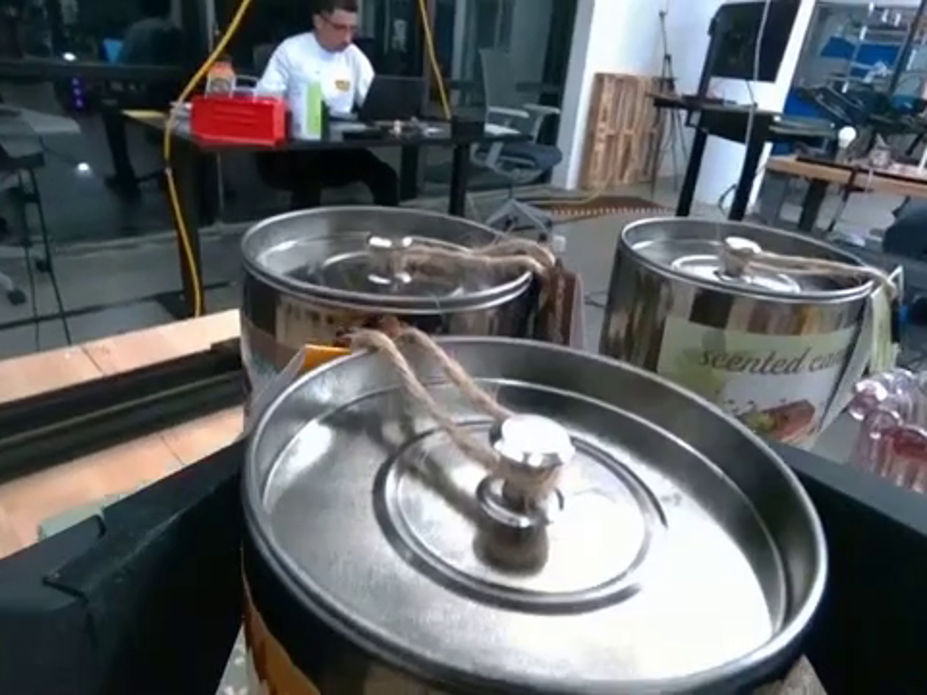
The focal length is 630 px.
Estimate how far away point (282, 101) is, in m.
2.067
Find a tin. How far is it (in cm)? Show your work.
Location: (437, 585)
Endpoints: (244, 518), (815, 513)
Size in pixels = sqrt((815 - 244)**2 + (518 - 513)**2) = 571 px
Actual size ~ 7.0 cm
Distance = focal length * actual size / size in pixels = 630 * 7.0 / 571 = 7.7 cm
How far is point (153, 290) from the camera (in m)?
2.773
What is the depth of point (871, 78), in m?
3.838
